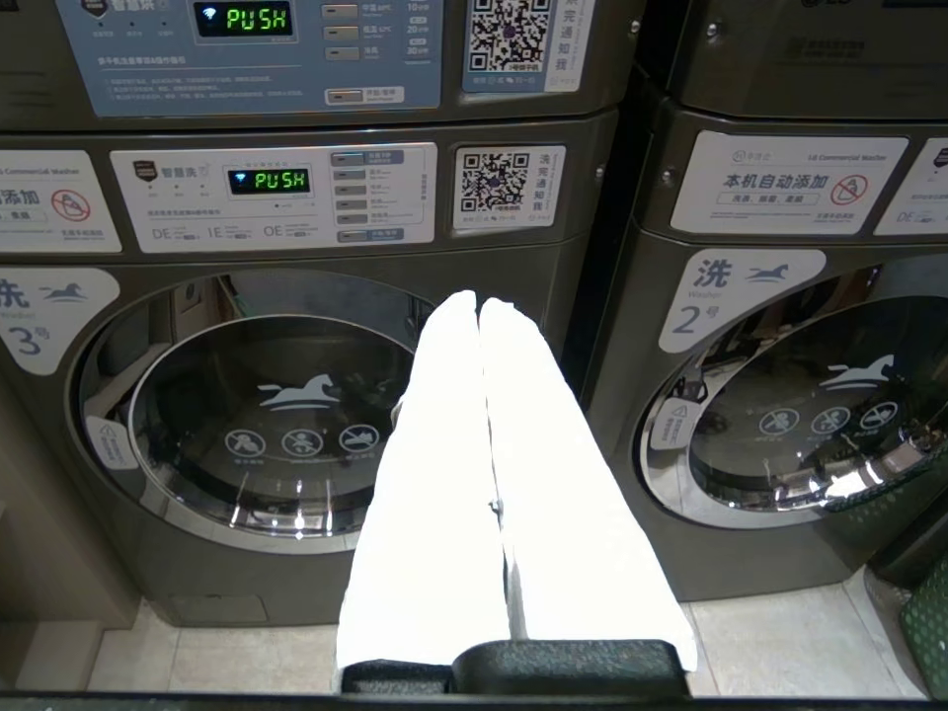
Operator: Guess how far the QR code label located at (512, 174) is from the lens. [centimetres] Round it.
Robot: It's 60 centimetres away.
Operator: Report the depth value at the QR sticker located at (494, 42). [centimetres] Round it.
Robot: I'd estimate 51 centimetres.
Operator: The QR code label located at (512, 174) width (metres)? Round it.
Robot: About 0.10 metres across.
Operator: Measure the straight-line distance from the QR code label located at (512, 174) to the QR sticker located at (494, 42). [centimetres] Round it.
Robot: The distance is about 12 centimetres.
